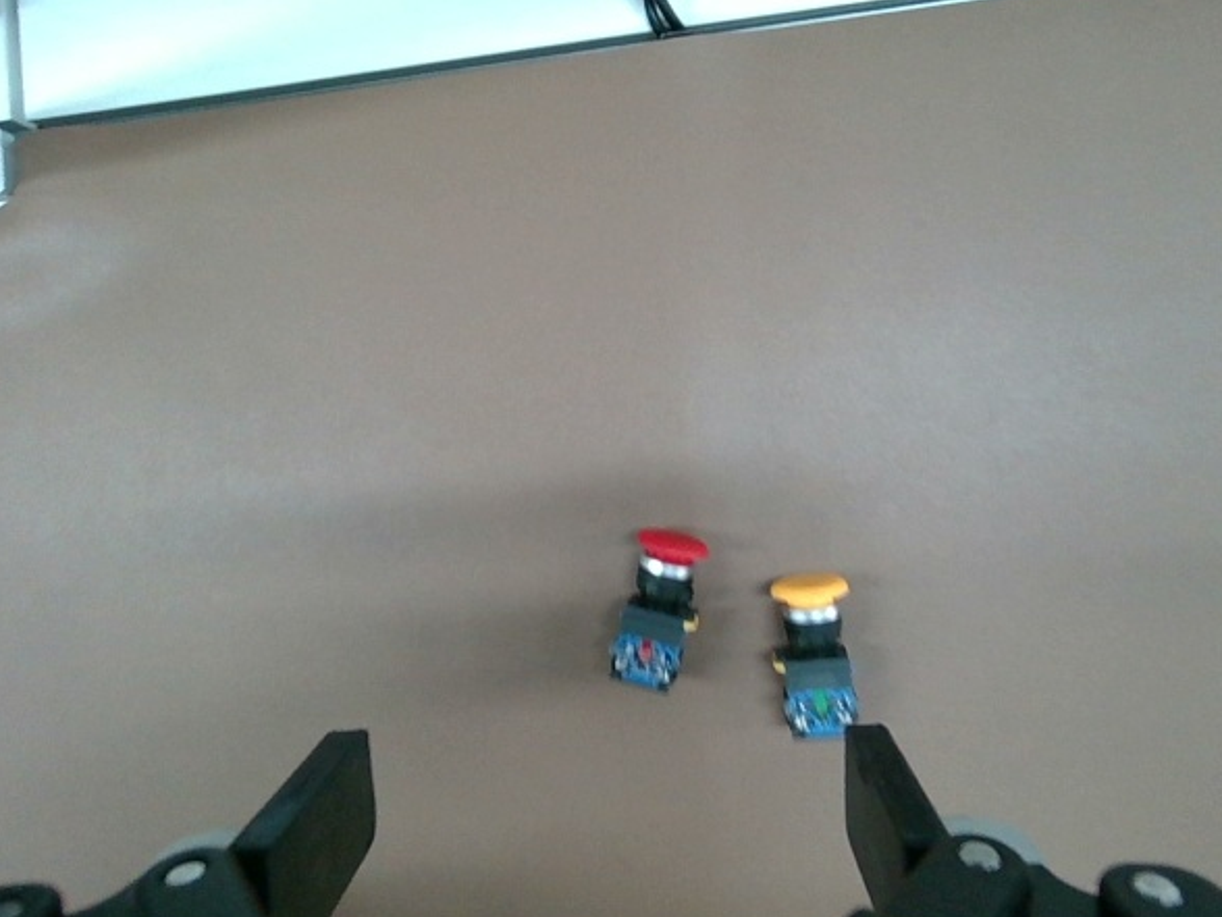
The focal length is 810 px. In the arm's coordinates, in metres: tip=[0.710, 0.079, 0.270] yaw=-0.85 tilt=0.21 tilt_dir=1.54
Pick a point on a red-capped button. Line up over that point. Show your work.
Red-capped button: pixel (672, 547)
Going straight down, the gripper lands at: (715, 571)
Offset right in the picture: about -0.019 m
Offset up in the picture: about 0.016 m
Picture right, in the arm's axes = (cos(yaw), sin(yaw)) = (cos(-0.85), sin(-0.85)) = (0.660, -0.751)
Picture up, in the arm's axes = (-sin(yaw), cos(yaw)) = (0.751, 0.660)
Move = offset right * picture right + offset up * picture up = -0.019 * (0.660, -0.751) + 0.016 * (0.751, 0.660) = (-0.001, 0.025) m
Goal = tip + move = (0.710, 0.079) + (-0.001, 0.025) = (0.709, 0.104) m
Distance to move = sqrt((-0.001)^2 + 0.025^2) = 0.025 m
Already lined up (within 0.02 m)? 0.025 >= 0.02, so no
